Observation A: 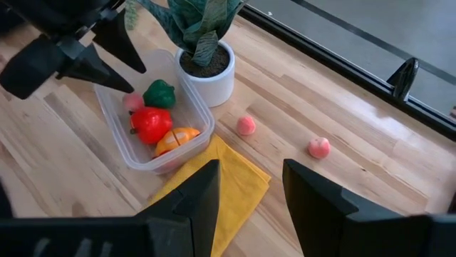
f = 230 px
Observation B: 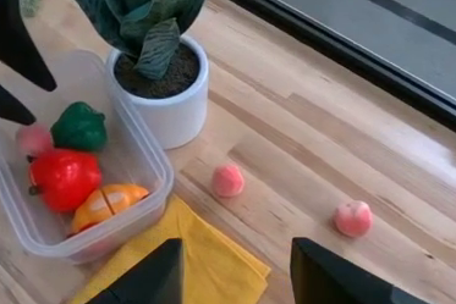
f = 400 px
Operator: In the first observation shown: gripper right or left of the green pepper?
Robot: right
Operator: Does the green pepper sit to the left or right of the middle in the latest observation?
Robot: left
